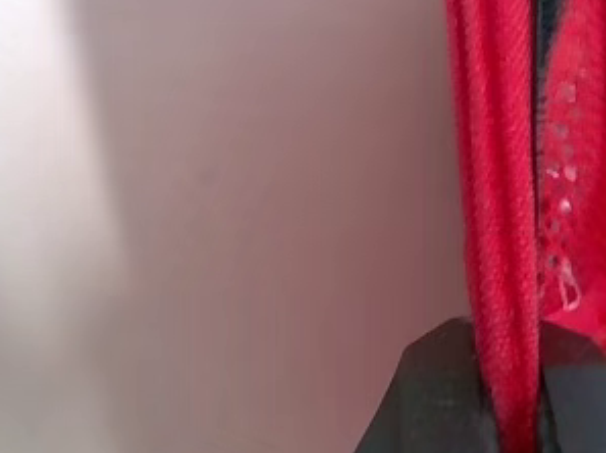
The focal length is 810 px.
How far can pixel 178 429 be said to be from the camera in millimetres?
114

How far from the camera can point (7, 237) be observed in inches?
4.15

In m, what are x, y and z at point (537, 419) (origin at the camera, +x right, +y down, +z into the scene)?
(0.021, 0.017, 0.067)

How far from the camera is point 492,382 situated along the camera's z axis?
69 mm

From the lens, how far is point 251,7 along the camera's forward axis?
0.143 metres

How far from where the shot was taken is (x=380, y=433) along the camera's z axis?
67 mm

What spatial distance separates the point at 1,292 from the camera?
0.336 feet

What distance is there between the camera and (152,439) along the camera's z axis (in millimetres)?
111

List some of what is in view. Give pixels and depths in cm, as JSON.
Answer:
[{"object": "red hem", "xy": [492, 182], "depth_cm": 7.1}]

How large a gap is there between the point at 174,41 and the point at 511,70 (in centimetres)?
7.2

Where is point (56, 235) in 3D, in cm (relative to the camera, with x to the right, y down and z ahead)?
(-3.1, 0.1, 10.9)

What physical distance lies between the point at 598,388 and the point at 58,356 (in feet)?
0.223

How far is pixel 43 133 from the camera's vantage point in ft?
0.366
